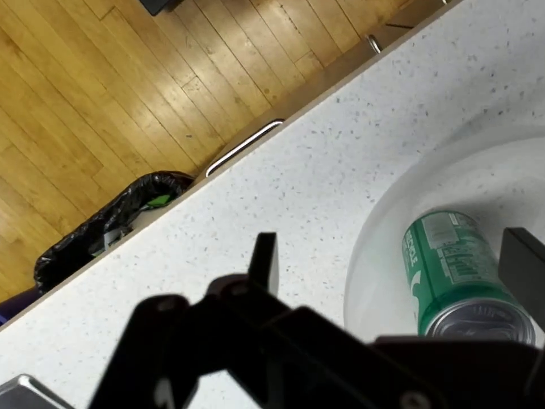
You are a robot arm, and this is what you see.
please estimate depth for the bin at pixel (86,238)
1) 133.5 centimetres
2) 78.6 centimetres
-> 2)
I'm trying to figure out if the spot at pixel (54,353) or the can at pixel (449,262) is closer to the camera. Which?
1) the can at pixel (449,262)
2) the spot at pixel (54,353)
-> 1)
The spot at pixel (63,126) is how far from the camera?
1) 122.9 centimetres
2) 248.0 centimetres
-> 1)
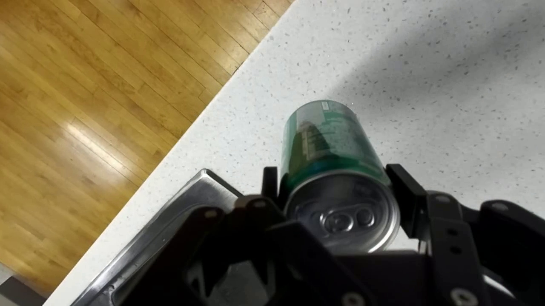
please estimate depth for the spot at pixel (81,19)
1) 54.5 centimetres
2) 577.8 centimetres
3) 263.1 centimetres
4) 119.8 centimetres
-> 4)
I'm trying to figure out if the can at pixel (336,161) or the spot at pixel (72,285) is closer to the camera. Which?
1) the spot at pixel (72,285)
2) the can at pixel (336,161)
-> 2)
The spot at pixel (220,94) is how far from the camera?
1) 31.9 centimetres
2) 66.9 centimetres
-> 1)
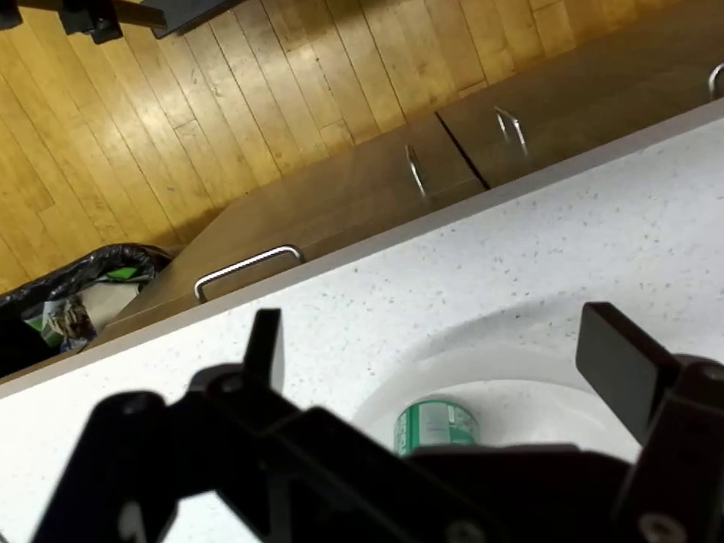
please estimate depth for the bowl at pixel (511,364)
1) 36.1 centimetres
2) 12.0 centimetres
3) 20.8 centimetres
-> 1)
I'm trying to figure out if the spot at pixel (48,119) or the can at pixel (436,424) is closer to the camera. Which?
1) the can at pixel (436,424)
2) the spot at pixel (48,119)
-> 1)
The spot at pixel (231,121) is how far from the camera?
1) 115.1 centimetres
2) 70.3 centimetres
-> 1)
